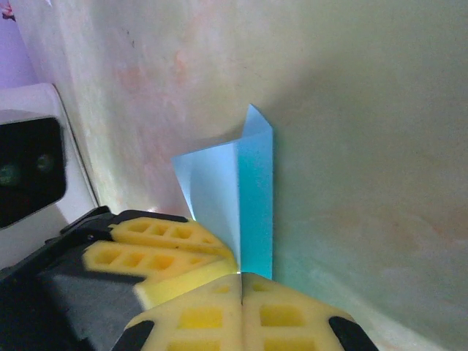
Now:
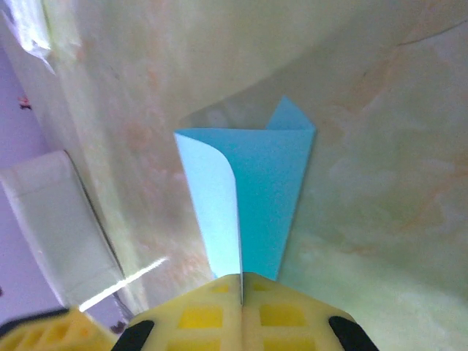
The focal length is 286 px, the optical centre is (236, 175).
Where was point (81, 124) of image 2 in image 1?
[78, 70]
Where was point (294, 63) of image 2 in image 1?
[383, 149]
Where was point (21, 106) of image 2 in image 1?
[4, 15]
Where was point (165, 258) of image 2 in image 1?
hidden
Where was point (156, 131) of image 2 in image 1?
[172, 123]
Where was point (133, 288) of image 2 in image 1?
hidden
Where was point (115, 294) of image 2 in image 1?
hidden
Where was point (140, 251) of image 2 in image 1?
hidden
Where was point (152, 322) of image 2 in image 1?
on the gripper
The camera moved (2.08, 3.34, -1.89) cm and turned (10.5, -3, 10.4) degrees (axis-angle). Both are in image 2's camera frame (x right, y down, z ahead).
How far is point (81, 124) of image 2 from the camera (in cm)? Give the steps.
Match in image 1: (78, 70)
Lens distortion: small
Corrected for the turn = (78, 70) rotated by (-10.5, 3, -10.4) degrees = (92, 154)
Shift in y = 154 - 124 = 30 px
Pixels from centre = 154 - 175 = -21 px
Depth = (focal length * move down - pixels from centre * move ahead) / shift = (286 * 3.34 - (-21) * (-1.89)) / 30 = (955.24 - 39.69) / 30 = 915.55 / 30 = 30.5 cm
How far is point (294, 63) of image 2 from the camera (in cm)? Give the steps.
Match in image 1: (383, 149)
Lens distortion: small
Corrected for the turn = (383, 149) rotated by (-10.5, 3, -10.4) degrees = (399, 173)
Shift in y = 173 - 63 = 110 px
Pixels from centre = 173 - 175 = -2 px
Depth = (focal length * move down - pixels from centre * move ahead) / shift = (286 * 3.34 - (-2) * (-1.89)) / 110 = (955.24 - 3.78) / 110 = 951.46 / 110 = 8.6 cm
